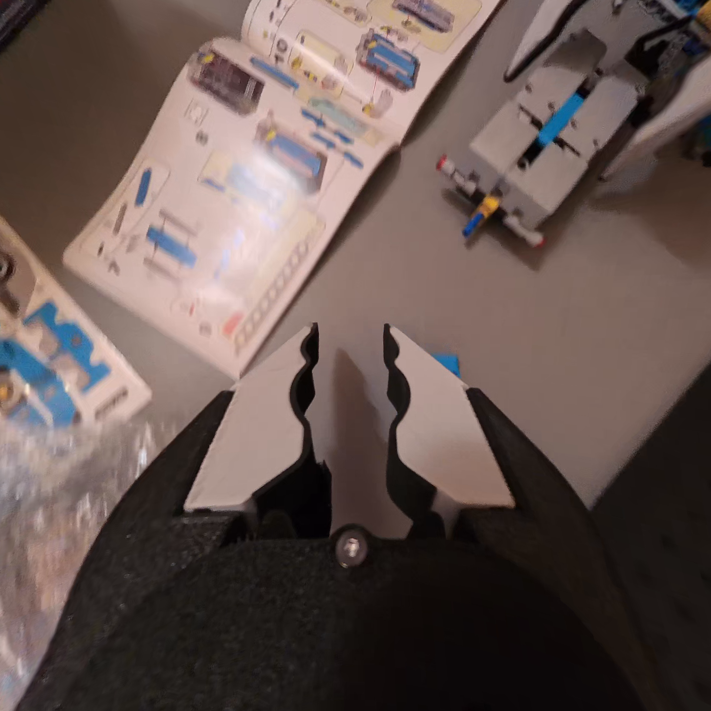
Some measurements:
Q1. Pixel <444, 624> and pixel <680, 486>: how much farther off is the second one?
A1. Something like 12.1 cm.

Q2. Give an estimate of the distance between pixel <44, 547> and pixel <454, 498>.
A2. About 16.6 cm, straight-line.

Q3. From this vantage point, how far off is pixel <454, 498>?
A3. Roughly 6.3 cm.

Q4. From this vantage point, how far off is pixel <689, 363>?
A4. That's 19.2 cm.

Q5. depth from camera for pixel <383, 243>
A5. Approximately 19.1 cm.

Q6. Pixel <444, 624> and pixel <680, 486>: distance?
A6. It comes to 20.9 cm.

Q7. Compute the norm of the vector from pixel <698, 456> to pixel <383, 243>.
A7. It's about 21.9 cm.

